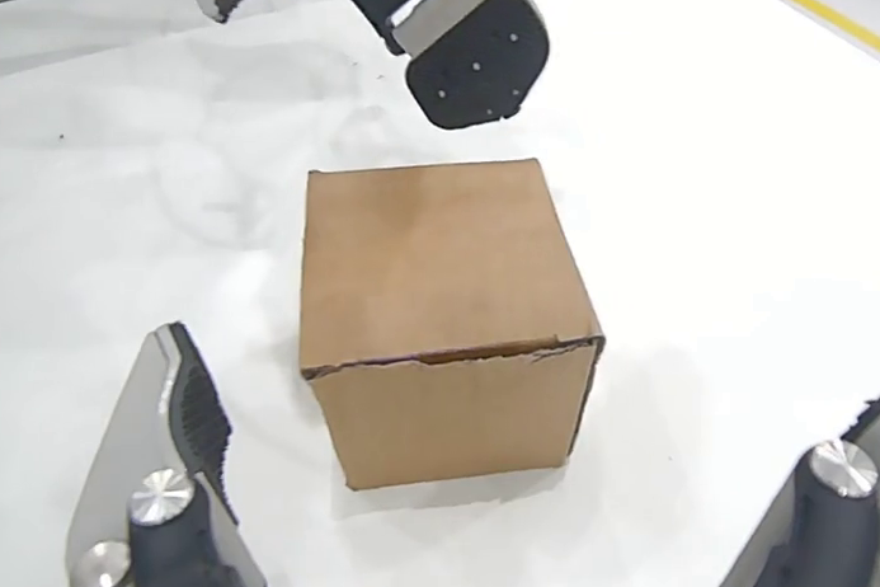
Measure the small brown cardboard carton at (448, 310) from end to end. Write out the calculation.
Actual size ≈ 11.0 cm
Endpoints: (441, 166), (458, 477)
Apparent size = √((458 − 441)² + (477 − 166)²) = 311 px
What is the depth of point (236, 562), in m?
0.079
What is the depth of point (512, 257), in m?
0.190
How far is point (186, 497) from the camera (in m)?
0.078
